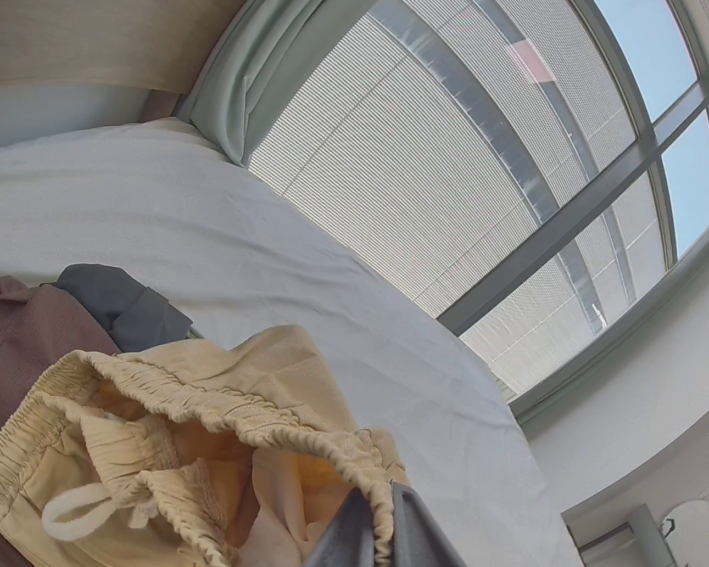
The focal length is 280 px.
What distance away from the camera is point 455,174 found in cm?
120.3

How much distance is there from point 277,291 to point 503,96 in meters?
1.239

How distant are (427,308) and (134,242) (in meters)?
1.403

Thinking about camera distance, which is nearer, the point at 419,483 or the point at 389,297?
the point at 419,483

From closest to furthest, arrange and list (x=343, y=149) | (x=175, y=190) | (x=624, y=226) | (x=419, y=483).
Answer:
(x=419, y=483) < (x=175, y=190) < (x=343, y=149) < (x=624, y=226)

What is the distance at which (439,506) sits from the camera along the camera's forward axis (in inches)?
15.08

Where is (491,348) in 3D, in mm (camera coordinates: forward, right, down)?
(1589, 837, 376)

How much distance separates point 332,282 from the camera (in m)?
0.793

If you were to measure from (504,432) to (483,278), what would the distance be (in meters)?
0.848

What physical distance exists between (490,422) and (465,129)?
1.185 m

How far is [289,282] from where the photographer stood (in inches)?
24.17

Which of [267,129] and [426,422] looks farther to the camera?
[267,129]

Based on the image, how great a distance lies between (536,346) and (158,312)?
1988mm

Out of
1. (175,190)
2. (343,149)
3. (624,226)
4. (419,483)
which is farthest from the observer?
(624,226)

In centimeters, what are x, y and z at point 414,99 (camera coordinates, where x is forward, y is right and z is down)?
(103.0, 22.0, -73.0)

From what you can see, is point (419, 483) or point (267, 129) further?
point (267, 129)

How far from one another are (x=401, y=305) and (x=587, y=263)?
3.978ft

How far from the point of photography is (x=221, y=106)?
2.689 feet

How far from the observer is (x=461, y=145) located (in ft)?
3.742

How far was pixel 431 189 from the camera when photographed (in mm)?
1224

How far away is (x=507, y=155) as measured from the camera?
1.177 m

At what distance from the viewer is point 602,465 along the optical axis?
1188 millimetres

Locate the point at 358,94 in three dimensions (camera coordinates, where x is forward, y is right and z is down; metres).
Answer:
(1.000, 0.004, -0.715)
